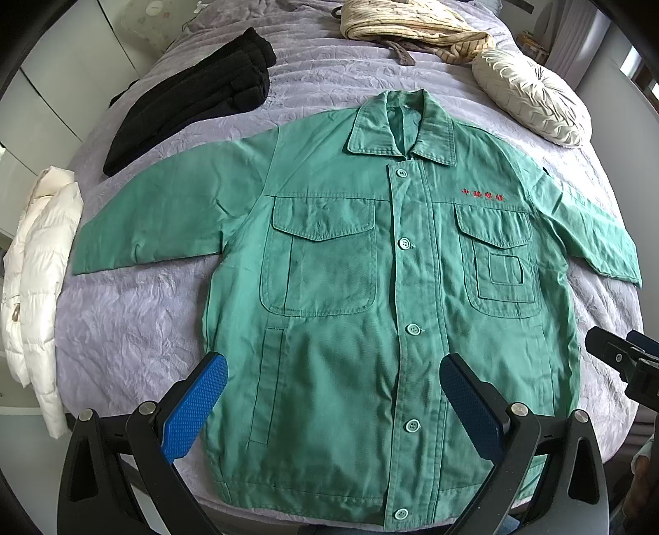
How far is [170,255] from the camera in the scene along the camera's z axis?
0.30 m

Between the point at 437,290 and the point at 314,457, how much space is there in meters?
0.23

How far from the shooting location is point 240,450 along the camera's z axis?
0.740 feet

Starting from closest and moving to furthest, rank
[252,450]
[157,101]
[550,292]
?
[252,450], [550,292], [157,101]

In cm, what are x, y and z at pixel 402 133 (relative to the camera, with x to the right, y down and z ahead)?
(11.2, -23.5, 34.8)

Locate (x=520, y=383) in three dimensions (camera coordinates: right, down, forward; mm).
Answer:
(220, 122, 218)

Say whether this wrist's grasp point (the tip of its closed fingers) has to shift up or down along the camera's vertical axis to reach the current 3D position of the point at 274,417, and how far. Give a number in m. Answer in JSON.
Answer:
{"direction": "down", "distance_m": 0.115}

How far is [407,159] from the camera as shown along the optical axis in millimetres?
346

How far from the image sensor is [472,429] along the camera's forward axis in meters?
0.07

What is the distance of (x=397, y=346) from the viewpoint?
25.3 cm

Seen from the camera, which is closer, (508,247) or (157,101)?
(508,247)

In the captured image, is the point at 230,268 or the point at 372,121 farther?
the point at 372,121

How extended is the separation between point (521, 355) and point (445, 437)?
0.451 feet

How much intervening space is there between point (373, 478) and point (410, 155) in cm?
42.9

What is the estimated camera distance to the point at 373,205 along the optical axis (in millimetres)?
323

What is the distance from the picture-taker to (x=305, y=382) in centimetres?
24.6

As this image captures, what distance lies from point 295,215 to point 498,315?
0.29m

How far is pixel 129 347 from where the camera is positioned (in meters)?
0.27

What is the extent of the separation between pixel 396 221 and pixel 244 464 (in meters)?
0.35

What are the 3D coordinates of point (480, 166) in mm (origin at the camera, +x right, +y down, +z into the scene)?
(239, -182, 331)

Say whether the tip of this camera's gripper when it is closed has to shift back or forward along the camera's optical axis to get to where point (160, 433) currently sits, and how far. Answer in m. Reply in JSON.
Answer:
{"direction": "back", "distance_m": 0.073}

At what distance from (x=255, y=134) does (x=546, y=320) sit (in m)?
0.54

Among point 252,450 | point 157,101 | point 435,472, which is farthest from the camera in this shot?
point 157,101

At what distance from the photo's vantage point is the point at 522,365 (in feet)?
0.75

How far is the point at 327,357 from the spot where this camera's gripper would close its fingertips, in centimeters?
13.1

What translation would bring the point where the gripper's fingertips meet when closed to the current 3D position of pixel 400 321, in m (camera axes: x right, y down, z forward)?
(0.075, 0.012, 0.138)

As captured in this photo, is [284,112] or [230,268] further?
[284,112]
